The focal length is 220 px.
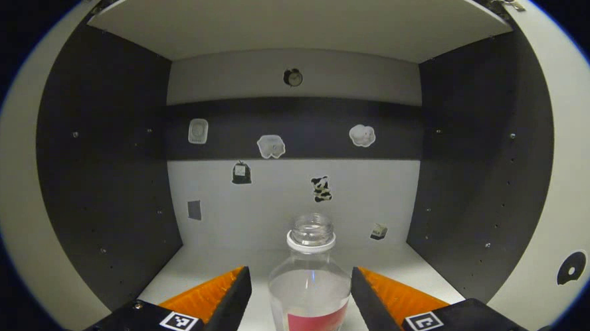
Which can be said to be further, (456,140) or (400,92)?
(400,92)

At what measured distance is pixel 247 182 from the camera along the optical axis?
0.372m

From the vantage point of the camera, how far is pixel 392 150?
358mm

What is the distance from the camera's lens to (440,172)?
11.71 inches

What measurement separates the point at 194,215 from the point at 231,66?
1.100 ft

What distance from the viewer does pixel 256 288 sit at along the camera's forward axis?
0.872ft

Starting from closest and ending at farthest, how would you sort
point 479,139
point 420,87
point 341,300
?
point 341,300, point 479,139, point 420,87

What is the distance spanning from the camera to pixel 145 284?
222mm

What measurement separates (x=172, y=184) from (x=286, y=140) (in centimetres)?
24.8

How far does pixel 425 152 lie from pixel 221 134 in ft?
1.238

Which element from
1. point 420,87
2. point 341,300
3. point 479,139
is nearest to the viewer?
point 341,300

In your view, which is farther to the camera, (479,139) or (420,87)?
(420,87)

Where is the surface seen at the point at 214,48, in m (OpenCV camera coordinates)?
(-0.153, -0.250, 0.322)

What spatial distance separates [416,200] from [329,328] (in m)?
0.342

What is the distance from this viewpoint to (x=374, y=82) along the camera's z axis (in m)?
0.344

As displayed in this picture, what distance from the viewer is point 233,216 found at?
381mm

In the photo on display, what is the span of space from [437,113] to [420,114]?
0.160 ft

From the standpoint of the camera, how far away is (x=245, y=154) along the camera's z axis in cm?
36.6

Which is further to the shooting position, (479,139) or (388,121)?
(388,121)

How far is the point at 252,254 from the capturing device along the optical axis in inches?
14.49

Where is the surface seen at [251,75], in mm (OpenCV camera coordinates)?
(-79, -184, 348)

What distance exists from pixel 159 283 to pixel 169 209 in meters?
0.168

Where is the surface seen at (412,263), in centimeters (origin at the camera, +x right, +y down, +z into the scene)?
(21.1, 19.9, 30.2)
